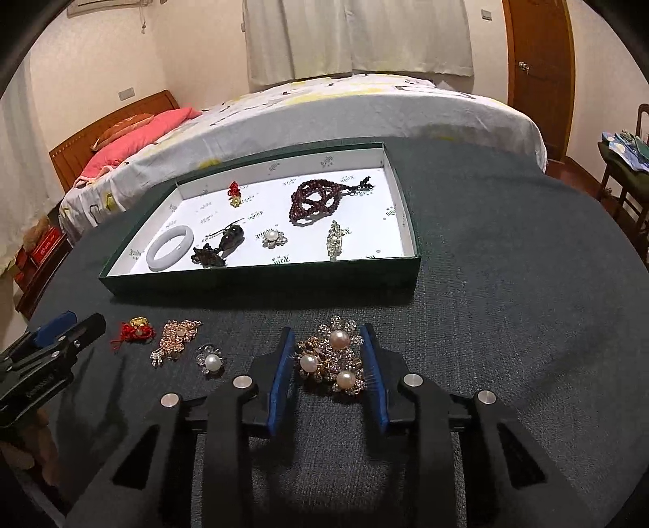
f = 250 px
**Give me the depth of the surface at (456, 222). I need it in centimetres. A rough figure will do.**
21 centimetres

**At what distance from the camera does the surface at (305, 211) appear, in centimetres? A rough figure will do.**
24 centimetres

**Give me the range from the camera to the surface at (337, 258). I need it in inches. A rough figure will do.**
8 inches

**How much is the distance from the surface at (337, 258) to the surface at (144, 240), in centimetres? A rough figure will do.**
27 centimetres

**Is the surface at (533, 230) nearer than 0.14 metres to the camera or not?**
No

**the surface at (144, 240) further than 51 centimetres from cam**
No

